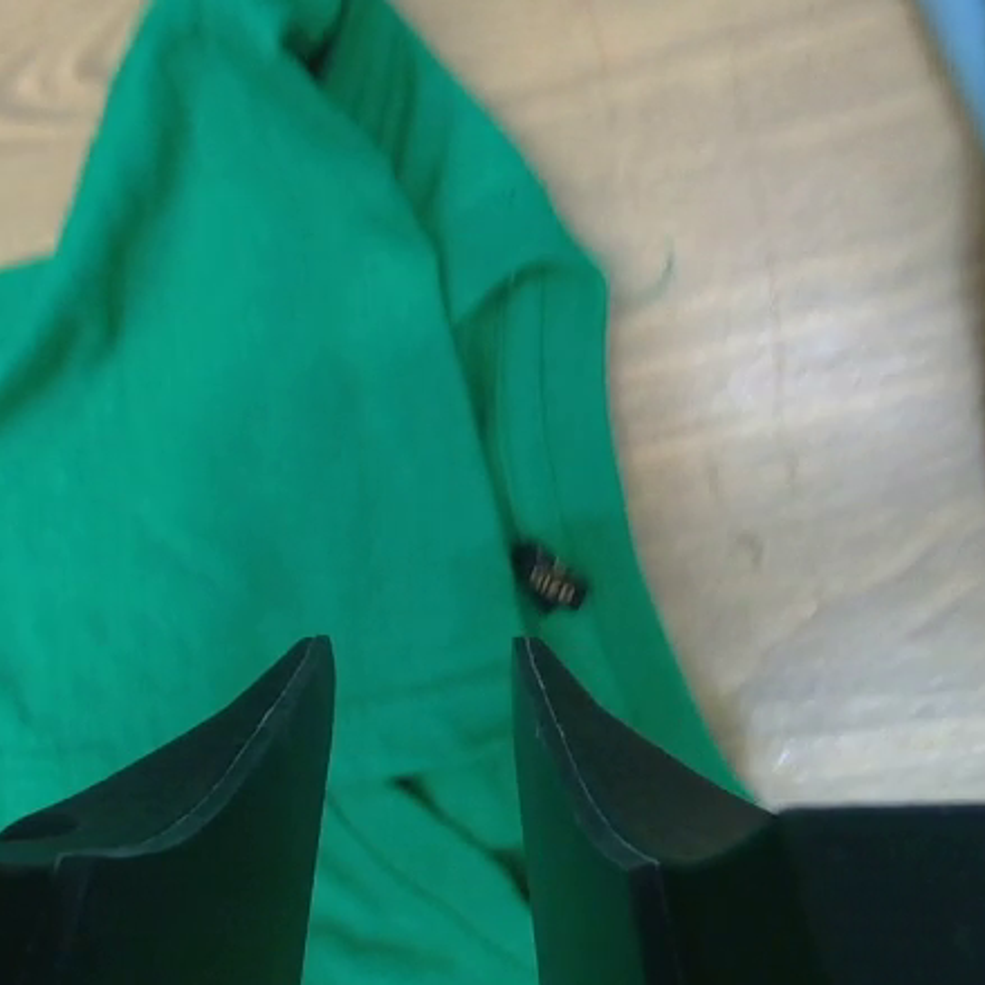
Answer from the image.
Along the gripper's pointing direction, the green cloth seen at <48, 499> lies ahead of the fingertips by 7.4 cm.
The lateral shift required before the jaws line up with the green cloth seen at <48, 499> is 9.8 cm left.
